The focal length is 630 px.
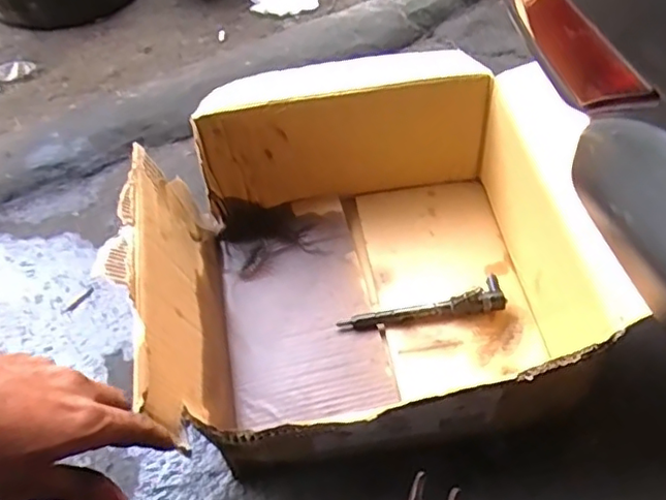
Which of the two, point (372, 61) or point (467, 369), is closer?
point (467, 369)

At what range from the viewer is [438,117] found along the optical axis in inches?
35.99

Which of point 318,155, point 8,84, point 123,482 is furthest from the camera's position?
point 8,84

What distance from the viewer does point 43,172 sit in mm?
1040

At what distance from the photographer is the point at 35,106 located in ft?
3.730

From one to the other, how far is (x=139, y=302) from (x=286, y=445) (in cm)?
21.7

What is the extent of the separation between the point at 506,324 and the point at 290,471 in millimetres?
335

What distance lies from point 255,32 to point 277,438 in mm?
914

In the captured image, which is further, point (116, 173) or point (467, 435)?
point (116, 173)

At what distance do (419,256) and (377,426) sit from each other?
313mm

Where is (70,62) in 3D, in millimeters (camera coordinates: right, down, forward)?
(-508, -363, 1246)

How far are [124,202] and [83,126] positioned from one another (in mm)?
395

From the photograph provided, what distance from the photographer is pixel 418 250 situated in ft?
3.016

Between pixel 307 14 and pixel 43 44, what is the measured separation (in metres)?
0.530

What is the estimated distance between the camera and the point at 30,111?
3.719 ft

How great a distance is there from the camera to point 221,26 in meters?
1.343

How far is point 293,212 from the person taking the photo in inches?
38.33

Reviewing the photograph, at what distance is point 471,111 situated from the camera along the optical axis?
2.999 ft

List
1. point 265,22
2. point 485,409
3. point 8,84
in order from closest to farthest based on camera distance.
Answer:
point 485,409 < point 8,84 < point 265,22

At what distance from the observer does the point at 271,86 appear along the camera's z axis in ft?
3.310

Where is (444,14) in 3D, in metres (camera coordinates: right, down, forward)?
(0.230, -0.483, 1.308)

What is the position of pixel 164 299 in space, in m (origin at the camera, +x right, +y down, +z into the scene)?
(-0.191, 0.056, 0.722)

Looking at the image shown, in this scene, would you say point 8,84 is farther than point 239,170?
Yes
